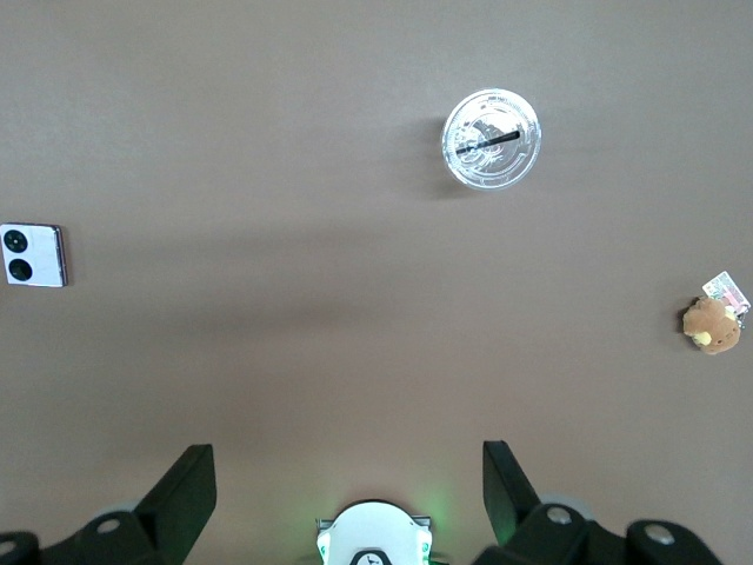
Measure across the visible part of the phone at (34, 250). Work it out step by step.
True size ≈ 8.6 cm
Opposite edges: (34, 224), (34, 285)
Size in pixels = 285 - 224 = 61 px
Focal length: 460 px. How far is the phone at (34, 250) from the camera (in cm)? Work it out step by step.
Depth = focal length · true size / size in pixels = 460 · 8.6 / 61 = 64.9 cm
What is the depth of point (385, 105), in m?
0.57
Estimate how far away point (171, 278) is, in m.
0.64
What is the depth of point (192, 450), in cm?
15.0
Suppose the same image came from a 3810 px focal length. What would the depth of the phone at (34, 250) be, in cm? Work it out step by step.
Depth = focal length · true size / size in pixels = 3810 · 8.6 / 61 = 537.1 cm
